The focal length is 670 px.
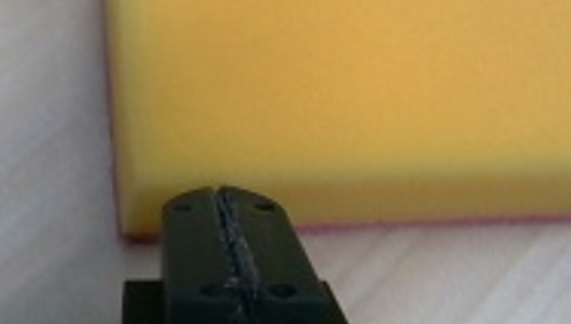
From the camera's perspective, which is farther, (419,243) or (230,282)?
(419,243)

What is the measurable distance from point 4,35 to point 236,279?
0.299ft

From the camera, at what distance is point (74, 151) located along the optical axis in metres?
0.132

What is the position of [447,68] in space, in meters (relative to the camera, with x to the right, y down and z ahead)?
(0.028, -0.017, 0.128)

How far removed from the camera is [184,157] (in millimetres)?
98

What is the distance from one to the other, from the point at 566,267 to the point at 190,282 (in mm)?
103

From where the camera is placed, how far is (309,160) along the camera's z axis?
0.363ft

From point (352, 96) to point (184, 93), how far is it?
1.16 inches

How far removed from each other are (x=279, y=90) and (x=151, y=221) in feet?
0.104

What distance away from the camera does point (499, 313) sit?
144 mm

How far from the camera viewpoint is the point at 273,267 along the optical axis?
0.269 feet

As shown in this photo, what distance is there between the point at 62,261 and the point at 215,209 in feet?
0.145

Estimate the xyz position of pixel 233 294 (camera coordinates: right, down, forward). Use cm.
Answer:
(-0.6, 1.5, 7.7)

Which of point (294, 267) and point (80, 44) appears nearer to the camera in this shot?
point (294, 267)

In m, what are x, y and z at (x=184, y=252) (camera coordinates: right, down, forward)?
(-0.013, 0.012, 0.084)

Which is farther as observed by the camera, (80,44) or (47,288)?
(80,44)

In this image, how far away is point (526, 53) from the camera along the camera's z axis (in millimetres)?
134

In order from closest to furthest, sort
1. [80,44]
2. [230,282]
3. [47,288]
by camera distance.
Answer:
[230,282] → [47,288] → [80,44]

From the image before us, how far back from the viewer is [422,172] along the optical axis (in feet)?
0.394

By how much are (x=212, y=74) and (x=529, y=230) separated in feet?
0.266

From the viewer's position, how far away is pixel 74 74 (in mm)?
139

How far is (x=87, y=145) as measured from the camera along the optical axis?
133mm

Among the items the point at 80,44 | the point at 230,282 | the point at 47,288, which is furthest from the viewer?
the point at 80,44
